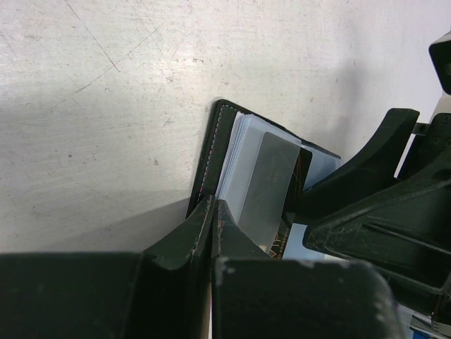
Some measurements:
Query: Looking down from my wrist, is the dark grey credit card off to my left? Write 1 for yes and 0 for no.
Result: 0
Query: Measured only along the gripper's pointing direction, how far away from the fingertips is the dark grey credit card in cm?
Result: 0.6
